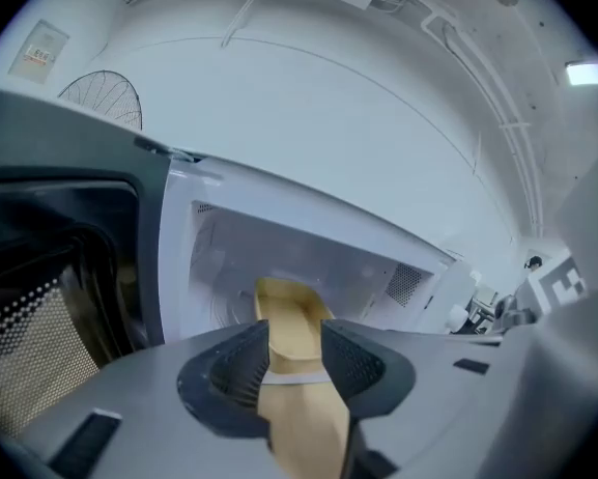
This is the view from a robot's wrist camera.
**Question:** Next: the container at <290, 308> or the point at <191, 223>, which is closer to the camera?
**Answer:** The point at <191, 223>

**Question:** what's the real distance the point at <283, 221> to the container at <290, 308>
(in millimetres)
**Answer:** 219 millimetres

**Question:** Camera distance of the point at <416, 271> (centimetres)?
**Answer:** 20.0 centimetres

